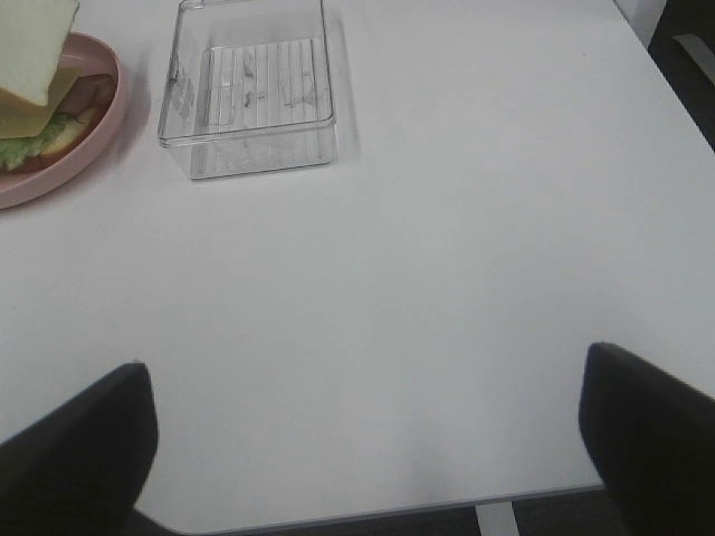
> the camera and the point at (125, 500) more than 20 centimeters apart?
no
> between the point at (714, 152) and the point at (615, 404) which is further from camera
the point at (714, 152)
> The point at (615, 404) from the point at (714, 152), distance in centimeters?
39.8 centimeters
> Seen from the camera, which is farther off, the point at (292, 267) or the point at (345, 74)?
the point at (345, 74)
